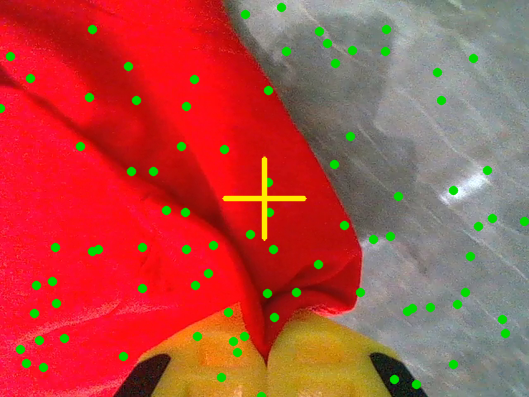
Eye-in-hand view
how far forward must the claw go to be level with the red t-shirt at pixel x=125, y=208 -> Roughly 19 millimeters.
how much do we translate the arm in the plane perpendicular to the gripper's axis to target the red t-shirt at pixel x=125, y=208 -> 45 millimeters left and 25 millimeters up.
